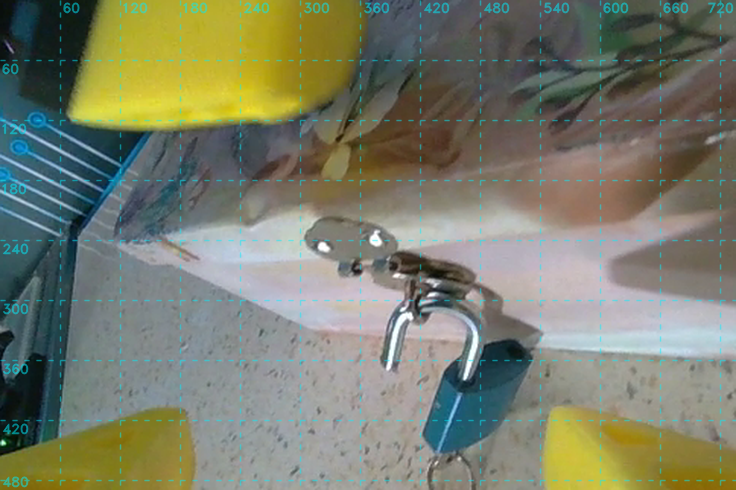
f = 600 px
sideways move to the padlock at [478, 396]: Right: 1 in.
